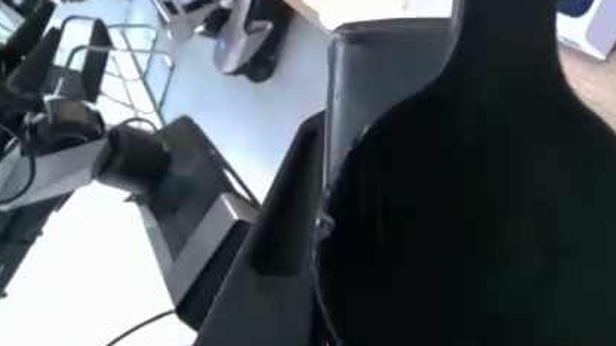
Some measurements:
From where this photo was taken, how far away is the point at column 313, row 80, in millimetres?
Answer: 1974 millimetres
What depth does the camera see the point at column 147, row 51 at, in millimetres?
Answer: 3538 millimetres
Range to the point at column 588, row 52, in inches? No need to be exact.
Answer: 14 inches
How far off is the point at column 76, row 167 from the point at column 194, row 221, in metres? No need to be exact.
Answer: 0.15 metres
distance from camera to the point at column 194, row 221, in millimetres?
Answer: 593 millimetres
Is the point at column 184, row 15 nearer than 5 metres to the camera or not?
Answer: Yes
